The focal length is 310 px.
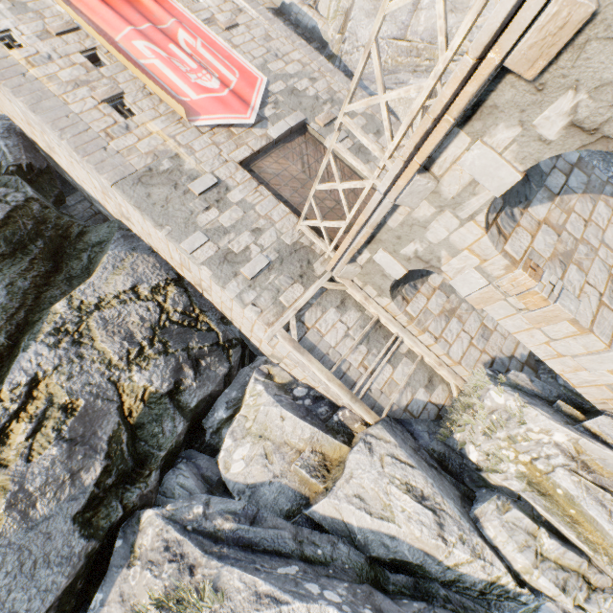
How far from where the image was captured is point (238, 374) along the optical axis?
870 cm

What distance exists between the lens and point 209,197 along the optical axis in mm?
8117

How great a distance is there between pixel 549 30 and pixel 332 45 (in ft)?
52.4

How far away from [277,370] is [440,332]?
4.47 m

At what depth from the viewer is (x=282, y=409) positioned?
709 centimetres

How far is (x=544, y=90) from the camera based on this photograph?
3340 mm

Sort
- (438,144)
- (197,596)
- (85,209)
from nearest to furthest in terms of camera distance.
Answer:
(438,144), (197,596), (85,209)

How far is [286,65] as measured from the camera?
10688mm

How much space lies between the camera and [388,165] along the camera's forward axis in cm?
489

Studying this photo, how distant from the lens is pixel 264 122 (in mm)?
9539

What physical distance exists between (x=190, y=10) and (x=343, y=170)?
7733 millimetres

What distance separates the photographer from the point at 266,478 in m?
6.46

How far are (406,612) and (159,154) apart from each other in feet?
35.1

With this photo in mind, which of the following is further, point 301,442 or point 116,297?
point 116,297

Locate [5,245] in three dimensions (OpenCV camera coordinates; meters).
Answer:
(-7.64, -1.54, 7.78)

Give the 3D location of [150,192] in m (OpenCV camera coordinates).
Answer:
(-3.94, -2.87, 7.75)

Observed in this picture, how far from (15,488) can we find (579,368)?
9.94 m

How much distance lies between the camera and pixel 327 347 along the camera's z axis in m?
7.46

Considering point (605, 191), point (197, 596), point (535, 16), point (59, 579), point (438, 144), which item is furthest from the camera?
point (605, 191)

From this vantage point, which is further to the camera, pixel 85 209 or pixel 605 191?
pixel 85 209

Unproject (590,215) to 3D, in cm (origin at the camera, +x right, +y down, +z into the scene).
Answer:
(548, -175, 592)

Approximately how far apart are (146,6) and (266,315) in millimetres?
11026

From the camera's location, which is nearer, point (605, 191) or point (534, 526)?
point (534, 526)
